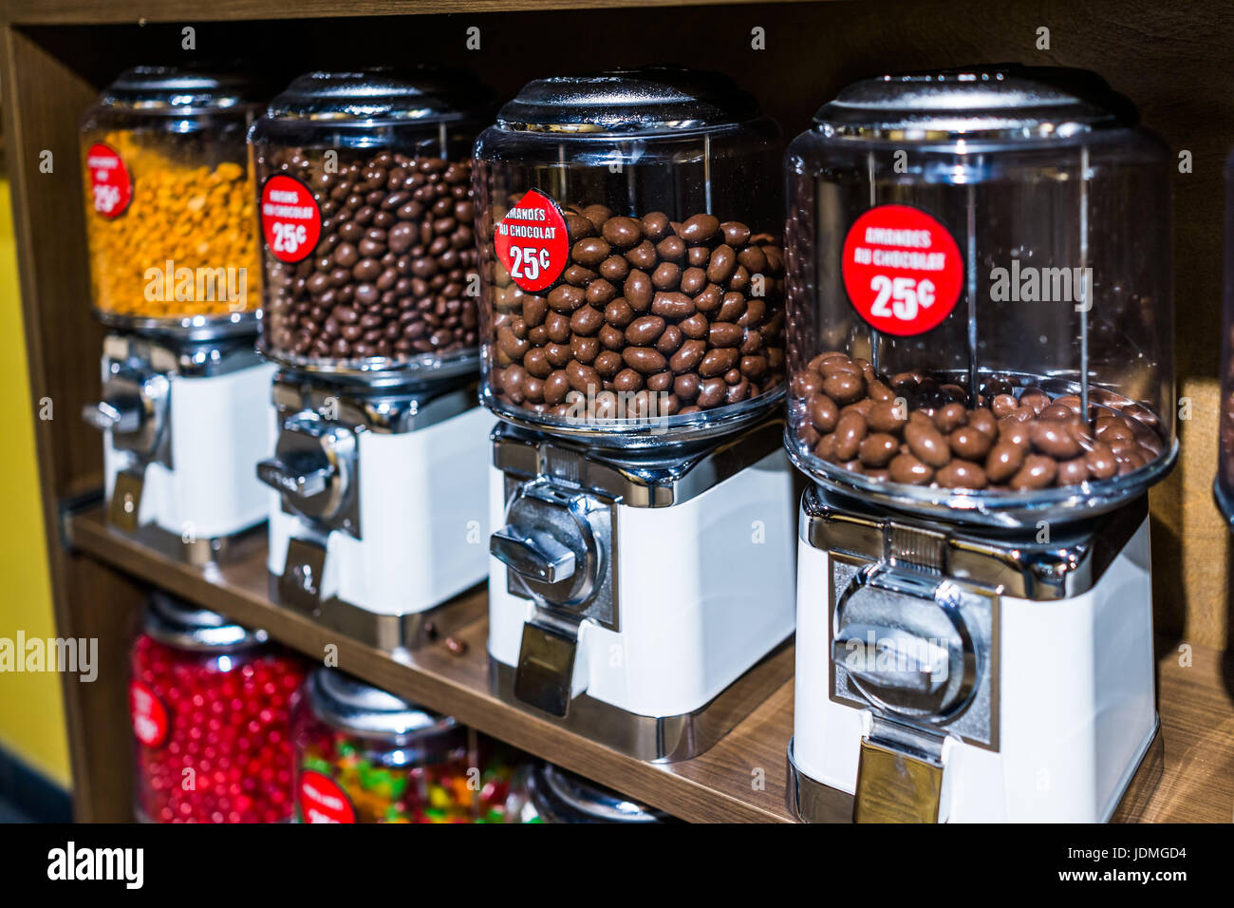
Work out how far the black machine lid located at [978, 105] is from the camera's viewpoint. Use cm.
Approx. 90.0 cm
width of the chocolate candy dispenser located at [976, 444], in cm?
Approx. 19.2 cm
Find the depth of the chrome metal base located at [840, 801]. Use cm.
Approx. 100.6 cm
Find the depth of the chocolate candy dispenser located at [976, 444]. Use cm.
Approx. 91.9 cm
